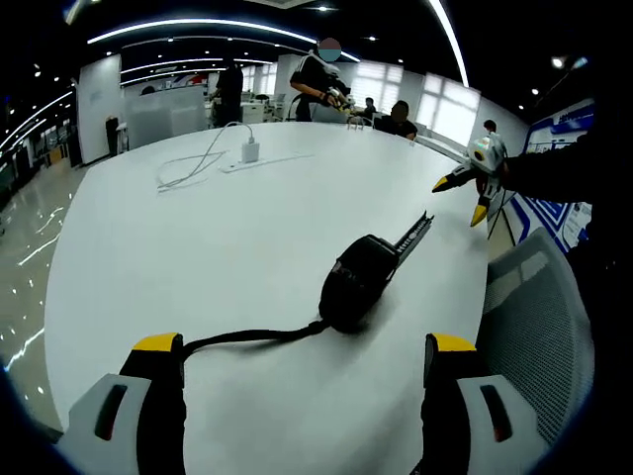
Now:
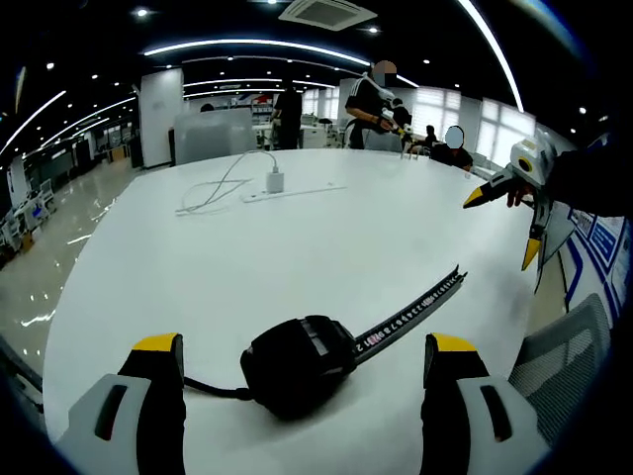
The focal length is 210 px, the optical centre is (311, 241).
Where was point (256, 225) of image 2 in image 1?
[248, 190]
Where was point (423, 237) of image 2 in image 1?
[390, 192]
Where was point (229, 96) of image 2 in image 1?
[164, 79]
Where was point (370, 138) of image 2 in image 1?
[318, 111]
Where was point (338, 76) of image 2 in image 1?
[277, 52]
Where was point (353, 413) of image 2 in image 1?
[399, 317]
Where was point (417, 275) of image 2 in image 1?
[397, 220]
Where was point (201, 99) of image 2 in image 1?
[136, 85]
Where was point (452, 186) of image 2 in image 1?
[400, 152]
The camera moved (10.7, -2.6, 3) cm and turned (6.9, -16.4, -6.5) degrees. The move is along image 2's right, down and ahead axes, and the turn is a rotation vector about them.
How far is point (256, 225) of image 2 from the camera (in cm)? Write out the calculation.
Match in image 1: (248, 190)
Lens distortion: small
Corrected for the turn = (248, 190) rotated by (-6.9, 16.4, 6.5) degrees = (315, 215)
Shift in x = 315 - 256 = 59 px
Pixels from centre = 315 - 311 = 4 px
Depth = (focal length * move right - pixels from centre * move ahead) / shift = (210 * 10.7 - 4 * 3) / 59 = (2247 - 12) / 59 = 2235 / 59 = 37.9 cm
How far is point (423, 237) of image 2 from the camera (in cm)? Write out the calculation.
Match in image 1: (390, 192)
Lens distortion: too large to triangulate
Estimated depth ~ 39.3 cm
